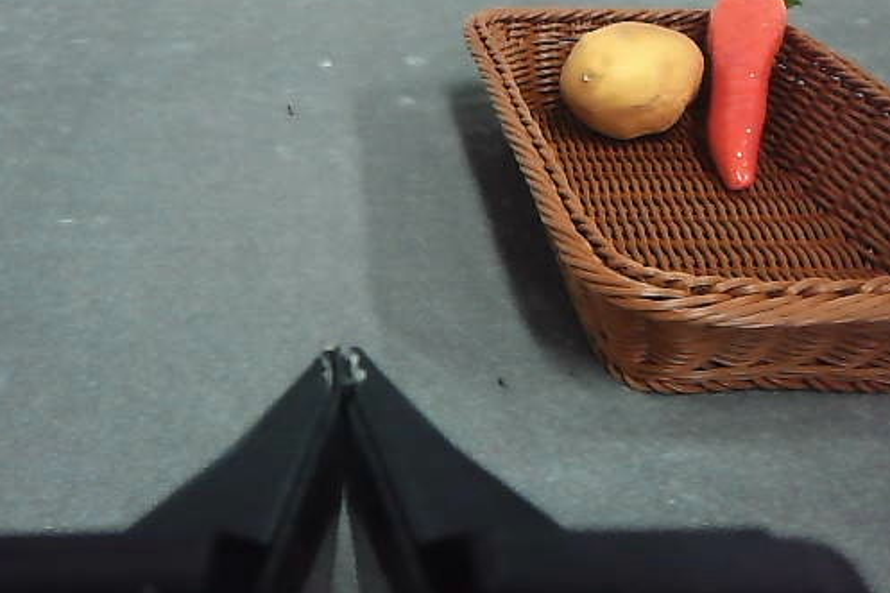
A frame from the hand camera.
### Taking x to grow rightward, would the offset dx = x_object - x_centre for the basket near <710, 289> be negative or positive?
positive

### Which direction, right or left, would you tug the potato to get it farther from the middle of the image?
right

